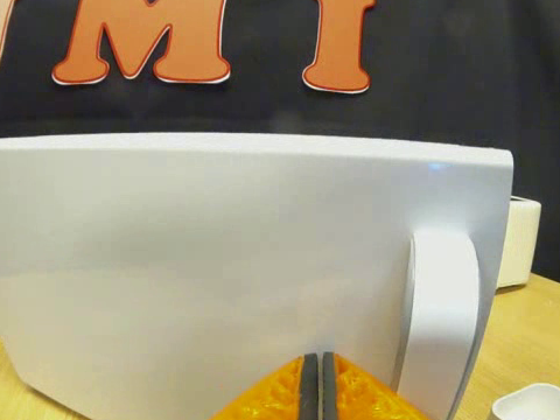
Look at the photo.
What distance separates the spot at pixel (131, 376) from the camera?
0.172 m.
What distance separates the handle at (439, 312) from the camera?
0.112 m.
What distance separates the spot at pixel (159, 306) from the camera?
0.153 m.
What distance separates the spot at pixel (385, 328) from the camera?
0.136 m.
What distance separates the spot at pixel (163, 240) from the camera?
0.145 m.
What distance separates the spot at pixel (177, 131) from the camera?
0.729 m.
